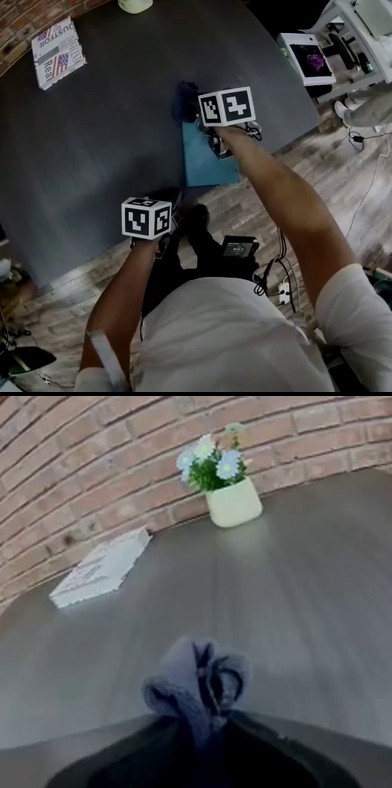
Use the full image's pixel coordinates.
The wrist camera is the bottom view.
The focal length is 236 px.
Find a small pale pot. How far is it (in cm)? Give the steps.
Location: (233, 503)
Edge pixels: (210, 513), (257, 495)
Apparent size = sqrt((257 - 210)**2 + (513 - 495)**2) = 50 px
Real size ~ 10.0 cm
Depth = focal length * real size / apparent size = 236 * 10.0 / 50 = 47.2 cm
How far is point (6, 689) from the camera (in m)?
0.298
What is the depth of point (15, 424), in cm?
44.5
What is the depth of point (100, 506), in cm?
58.5
